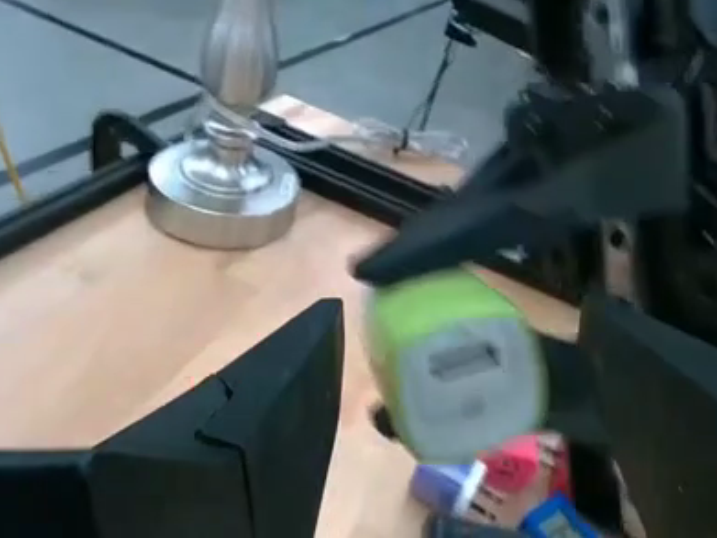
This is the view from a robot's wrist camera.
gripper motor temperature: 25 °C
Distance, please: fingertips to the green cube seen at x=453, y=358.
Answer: About 0.8 cm.
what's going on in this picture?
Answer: black robot grippers are over a light wooden table with a shiny metal stand and some small colourful objects on it.
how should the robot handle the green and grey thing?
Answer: grip it gently but firmly by its sides so it doesn't slip.
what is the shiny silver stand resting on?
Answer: it's resting on the light wooden table top.
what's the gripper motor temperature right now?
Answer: the gripper motor is at 25 °C.
